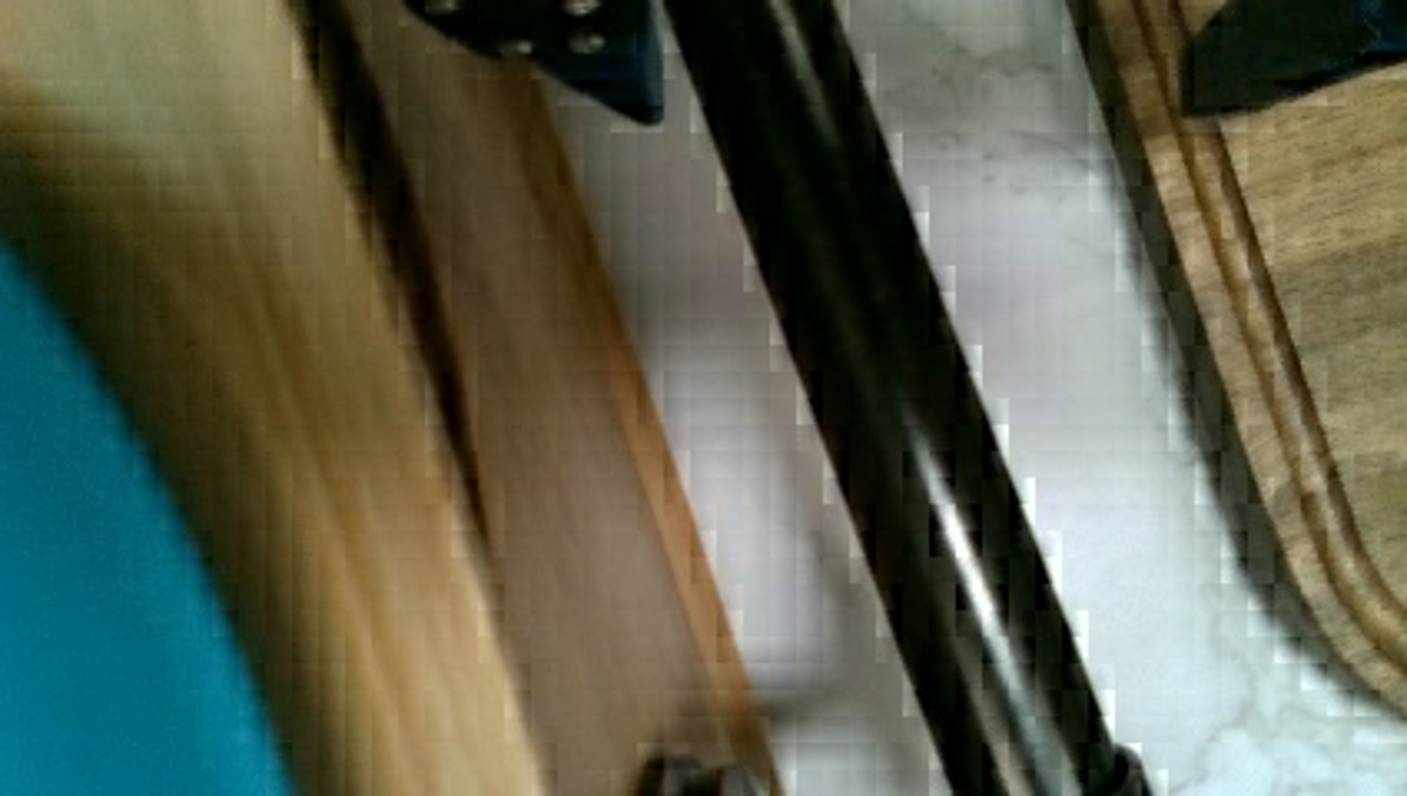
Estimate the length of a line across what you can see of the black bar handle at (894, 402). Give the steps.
True size ~ 2.0 cm
Edge pixels: (820, 433), (971, 372)
Size in pixels = sqrt((971 - 820)**2 + (433 - 372)**2) = 163 px
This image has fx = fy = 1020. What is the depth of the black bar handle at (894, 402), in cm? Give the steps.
Distance from the camera = focal length * true size / size in pixels = 1020 * 2.0 / 163 = 12.5 cm
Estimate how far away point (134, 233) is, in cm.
9.4
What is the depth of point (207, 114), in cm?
9.5
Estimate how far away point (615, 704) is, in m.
0.126
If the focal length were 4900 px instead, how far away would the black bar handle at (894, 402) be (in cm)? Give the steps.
Distance from the camera = focal length * true size / size in pixels = 4900 * 2.0 / 163 = 60.1 cm
